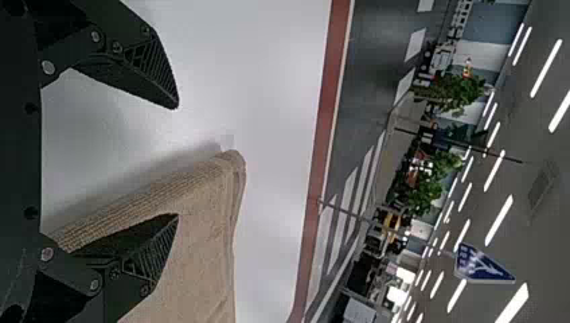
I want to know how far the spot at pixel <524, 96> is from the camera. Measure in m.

7.535 m.

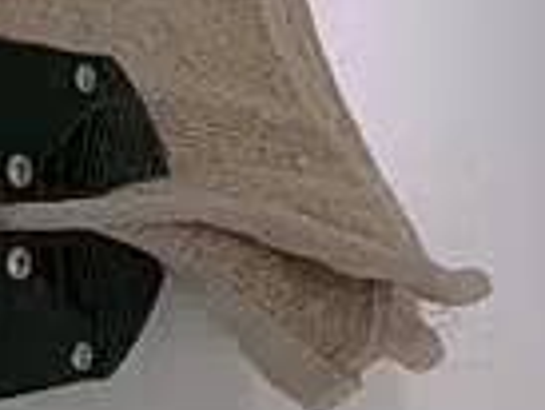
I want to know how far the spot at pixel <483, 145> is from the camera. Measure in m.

0.382 m.

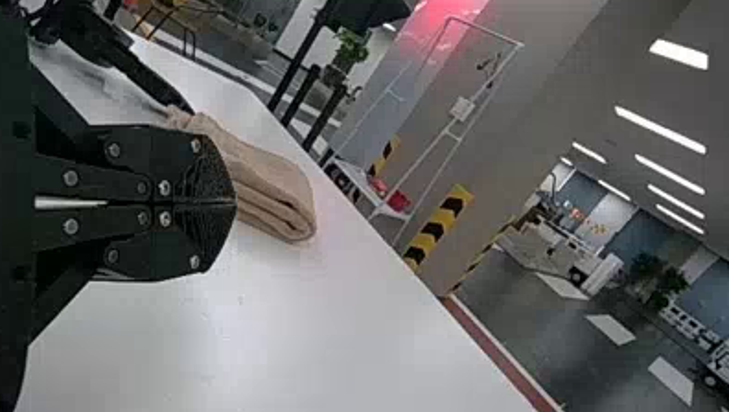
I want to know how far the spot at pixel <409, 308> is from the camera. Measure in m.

0.521 m.

